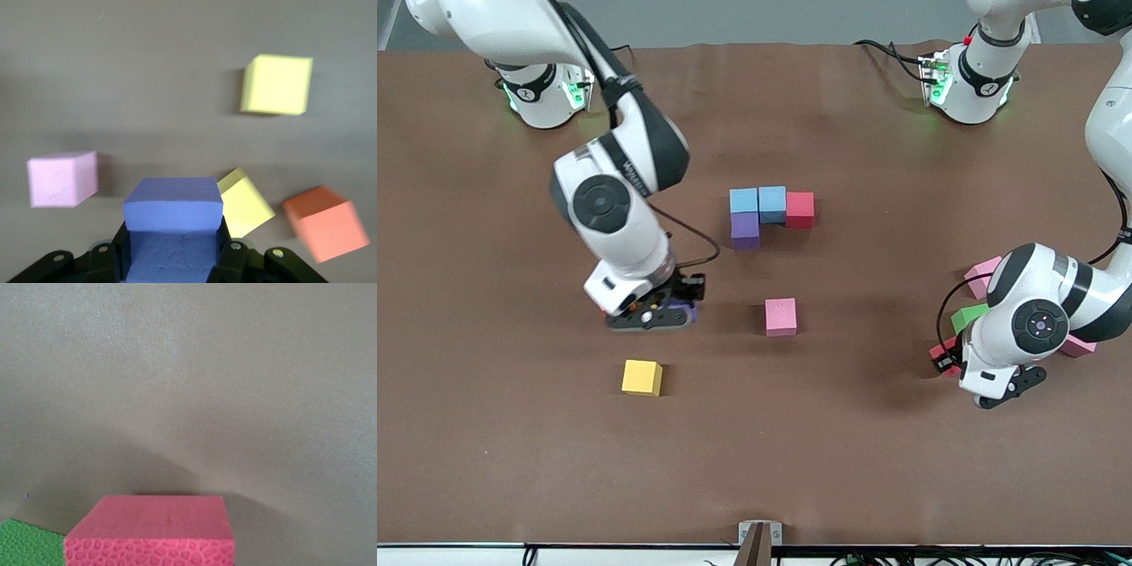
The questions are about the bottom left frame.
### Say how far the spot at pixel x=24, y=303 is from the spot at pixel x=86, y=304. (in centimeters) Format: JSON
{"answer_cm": 3.5}

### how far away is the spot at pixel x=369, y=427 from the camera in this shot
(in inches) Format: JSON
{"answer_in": 7.5}

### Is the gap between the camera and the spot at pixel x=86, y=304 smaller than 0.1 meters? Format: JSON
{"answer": false}

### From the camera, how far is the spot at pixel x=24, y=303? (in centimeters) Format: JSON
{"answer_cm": 19.6}

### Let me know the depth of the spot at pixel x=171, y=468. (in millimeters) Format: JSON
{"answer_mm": 201}

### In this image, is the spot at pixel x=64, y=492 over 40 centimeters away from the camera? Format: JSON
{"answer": false}

